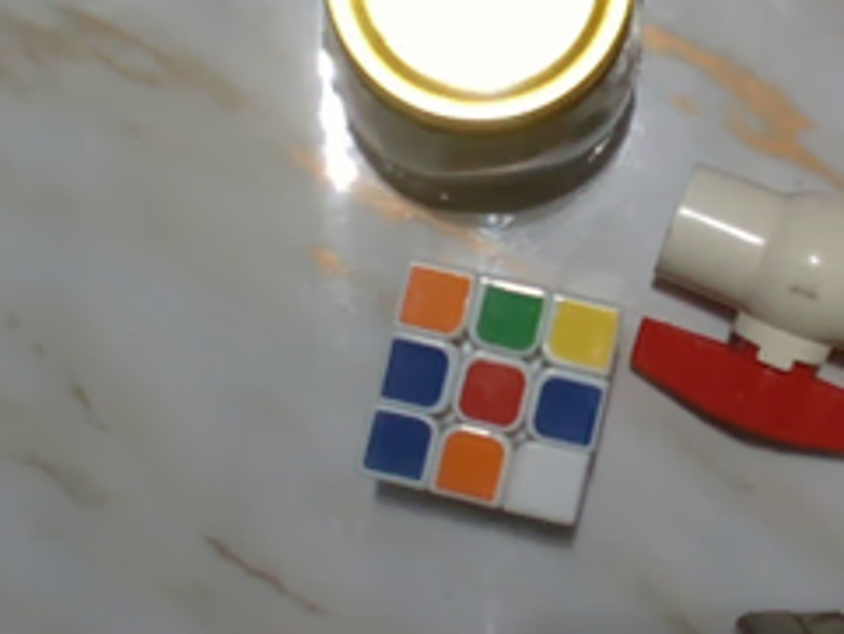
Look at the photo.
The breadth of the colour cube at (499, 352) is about 5.3 cm.
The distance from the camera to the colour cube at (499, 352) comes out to 38.2 cm.
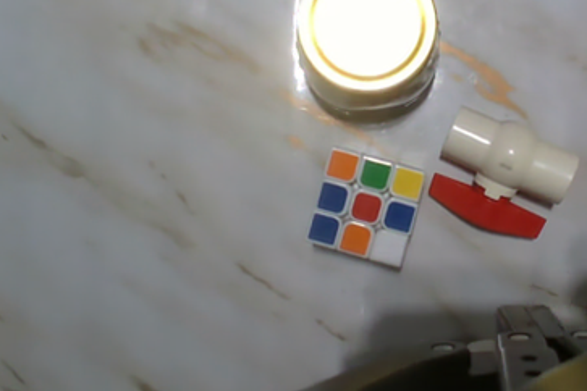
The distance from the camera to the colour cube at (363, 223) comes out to 39.9 cm.
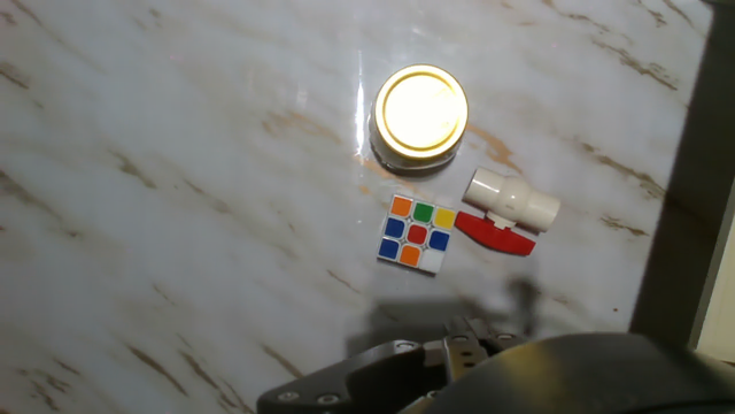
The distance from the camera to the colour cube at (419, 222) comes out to 42.8 cm.
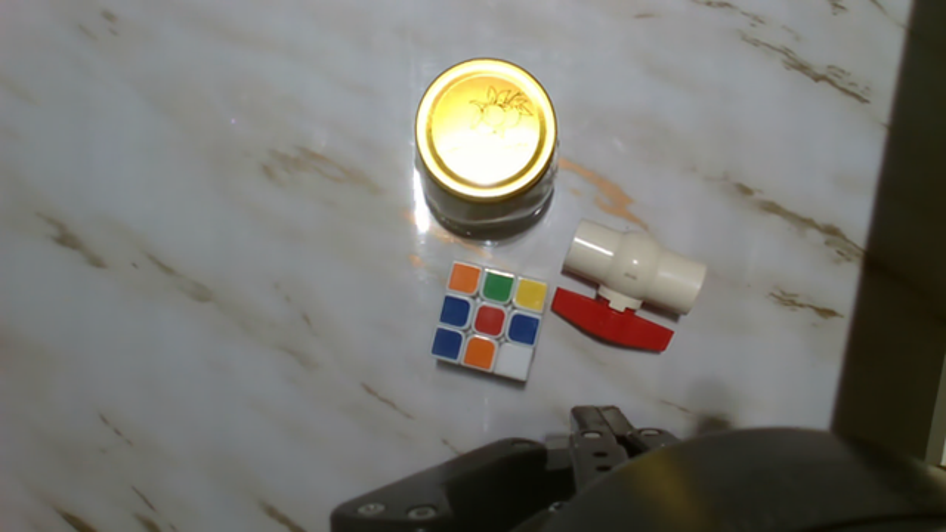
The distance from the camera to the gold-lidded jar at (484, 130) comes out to 33.2 cm.
